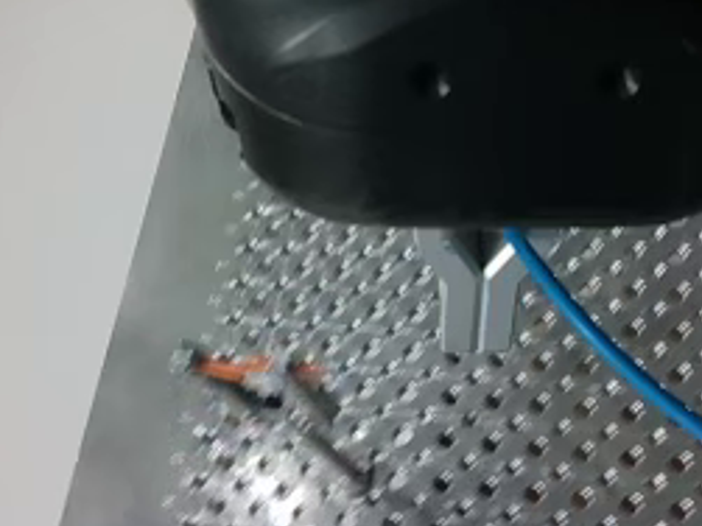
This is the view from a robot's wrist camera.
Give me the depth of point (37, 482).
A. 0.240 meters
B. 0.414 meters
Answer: B
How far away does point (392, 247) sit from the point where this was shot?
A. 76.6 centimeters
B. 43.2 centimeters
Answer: B
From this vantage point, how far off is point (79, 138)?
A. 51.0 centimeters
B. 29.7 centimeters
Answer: A
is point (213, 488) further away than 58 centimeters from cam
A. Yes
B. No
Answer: B
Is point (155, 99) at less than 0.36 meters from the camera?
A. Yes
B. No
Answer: B
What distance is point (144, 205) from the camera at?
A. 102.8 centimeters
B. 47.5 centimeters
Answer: B
